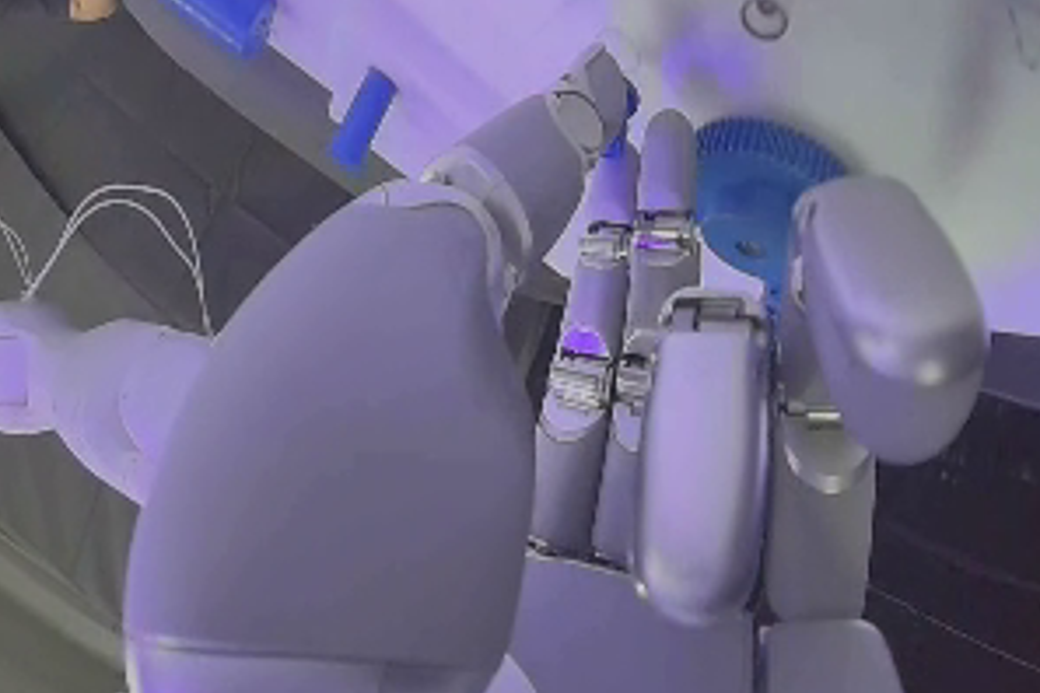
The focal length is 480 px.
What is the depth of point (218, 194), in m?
1.158
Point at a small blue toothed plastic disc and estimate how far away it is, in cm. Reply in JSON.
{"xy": [758, 187], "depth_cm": 11.1}
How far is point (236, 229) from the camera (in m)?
1.152
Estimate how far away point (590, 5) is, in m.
0.116
